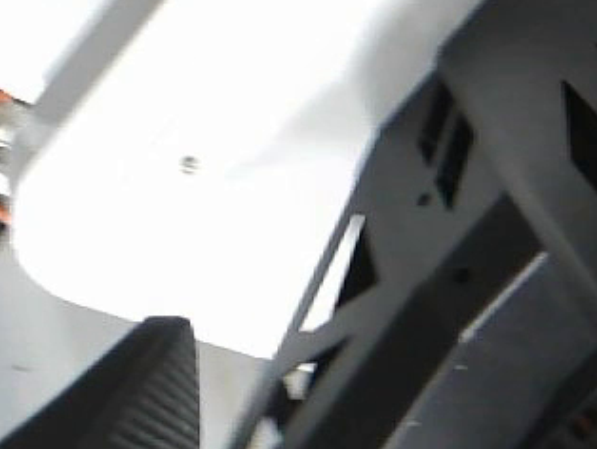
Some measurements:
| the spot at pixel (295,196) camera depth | 44.8 cm. |
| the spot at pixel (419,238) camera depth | 34.1 cm. |
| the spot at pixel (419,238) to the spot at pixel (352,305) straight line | 4.0 cm. |
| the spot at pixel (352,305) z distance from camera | 36.0 cm. |
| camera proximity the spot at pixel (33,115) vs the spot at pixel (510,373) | The spot at pixel (510,373). |
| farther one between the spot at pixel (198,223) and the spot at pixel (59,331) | The spot at pixel (59,331). |
